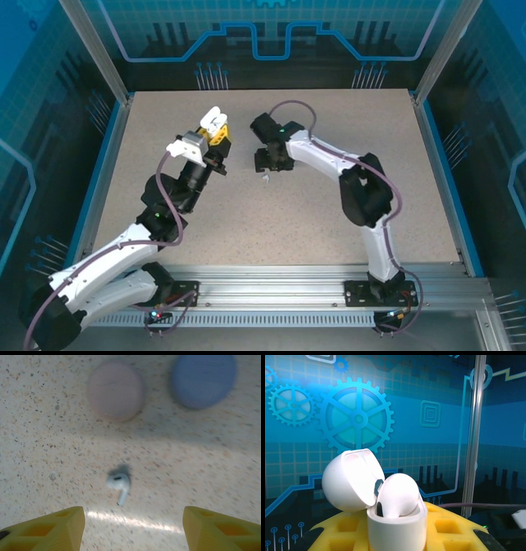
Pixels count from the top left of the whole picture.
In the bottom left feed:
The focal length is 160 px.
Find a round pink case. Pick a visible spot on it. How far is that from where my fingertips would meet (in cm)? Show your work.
Where the fingertips would meet: at (133, 514), depth ≈ 9.3 cm
Round pink case: at (116, 390), depth ≈ 12.7 cm
Ahead = object depth - fingertip depth = 12.7 - 9.3 = 3.4 cm
Right of the fingertips ≈ -1.3 cm
Down from the fingertips ≈ -8.6 cm
Total distance = √(ahead² + right² + down²) = √(3.4² + (-1.3)² + (-8.6)²) = 9.3 cm
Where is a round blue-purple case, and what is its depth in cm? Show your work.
Location: (203, 380)
Opposite edges: (170, 382), (234, 382)
Apparent span = 234 - 170 = 64 px
Physical span ≈ 4.7 cm
Distance from the camera = focal length × physical span / apparent span = 160 × 4.7 / 64 = 11.8 cm
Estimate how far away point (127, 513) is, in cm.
16.4
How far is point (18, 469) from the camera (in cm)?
17.1
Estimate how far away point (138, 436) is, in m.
0.15
